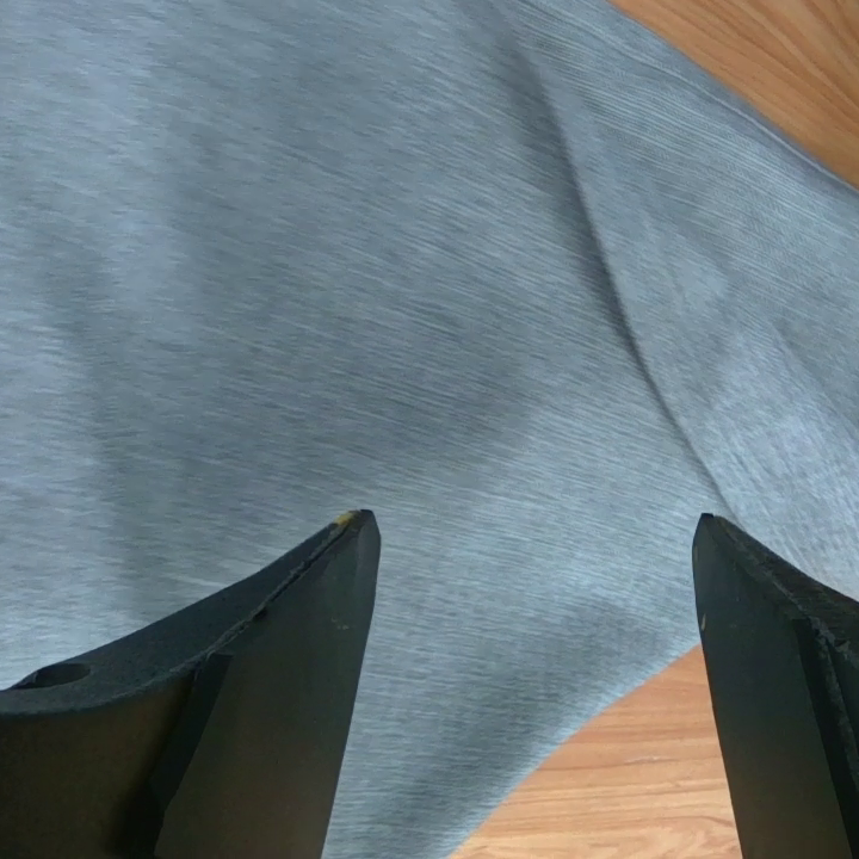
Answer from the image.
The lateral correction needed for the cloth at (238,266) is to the left.
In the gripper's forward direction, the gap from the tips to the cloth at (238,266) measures six centimetres.
